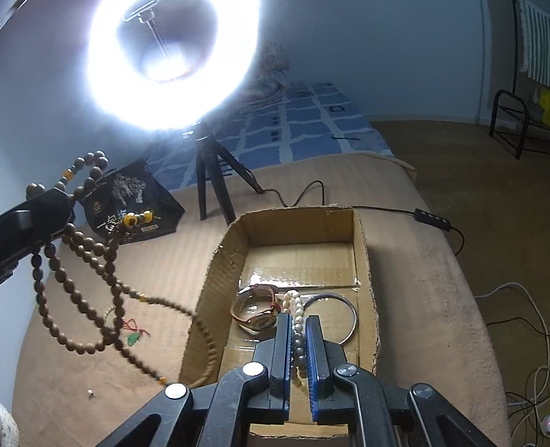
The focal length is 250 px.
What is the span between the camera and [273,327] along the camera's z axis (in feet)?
0.907

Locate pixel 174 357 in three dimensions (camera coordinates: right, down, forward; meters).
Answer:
(-0.135, 0.169, 0.272)

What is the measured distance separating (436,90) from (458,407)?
186.4cm

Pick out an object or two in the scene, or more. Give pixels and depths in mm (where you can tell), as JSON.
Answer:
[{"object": "silver bangle", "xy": [350, 314]}, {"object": "box", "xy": [227, 238], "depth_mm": 327}, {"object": "brown strand", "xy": [88, 257]}, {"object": "watch", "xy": [253, 308]}, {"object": "white pearl strand", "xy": [297, 310]}]

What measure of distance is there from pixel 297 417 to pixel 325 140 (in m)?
0.632

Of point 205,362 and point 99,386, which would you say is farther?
point 99,386

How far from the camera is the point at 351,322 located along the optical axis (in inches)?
9.99

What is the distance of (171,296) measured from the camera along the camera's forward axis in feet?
1.157

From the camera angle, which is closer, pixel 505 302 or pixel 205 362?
pixel 205 362

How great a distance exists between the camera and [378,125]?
1.467 metres

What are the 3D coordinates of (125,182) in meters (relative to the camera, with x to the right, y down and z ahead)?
(-0.295, -0.090, 0.426)

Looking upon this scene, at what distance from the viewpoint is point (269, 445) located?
0.570 feet

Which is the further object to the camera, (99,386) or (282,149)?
(282,149)

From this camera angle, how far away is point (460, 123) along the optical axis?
1.361m

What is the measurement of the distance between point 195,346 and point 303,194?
0.321 metres

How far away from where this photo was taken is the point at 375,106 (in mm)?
1461

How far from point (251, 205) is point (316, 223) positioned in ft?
0.579

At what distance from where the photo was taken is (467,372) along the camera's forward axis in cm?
17.1
